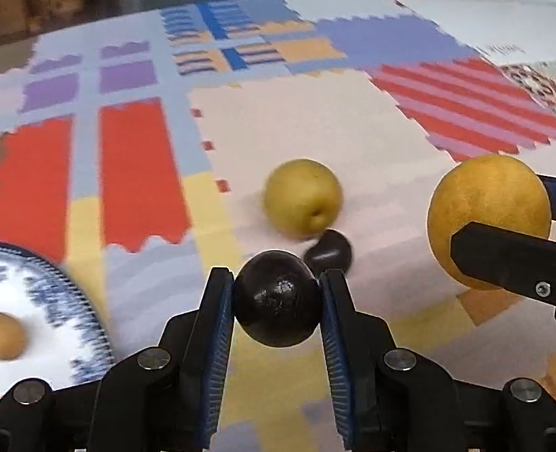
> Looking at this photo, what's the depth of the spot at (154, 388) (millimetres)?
The spot at (154, 388) is at a depth of 73 millimetres.
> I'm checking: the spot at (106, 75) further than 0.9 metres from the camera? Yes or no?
no
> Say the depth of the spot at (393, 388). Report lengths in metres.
The spot at (393, 388) lies at roughly 0.075 metres from the camera.
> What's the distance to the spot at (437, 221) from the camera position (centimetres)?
The camera sees the spot at (437, 221) at a depth of 15.3 centimetres.
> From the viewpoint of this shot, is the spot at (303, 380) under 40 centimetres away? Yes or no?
yes
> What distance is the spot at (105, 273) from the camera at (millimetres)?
Along the camera's viewing axis, the spot at (105, 273) is 237 millimetres out.
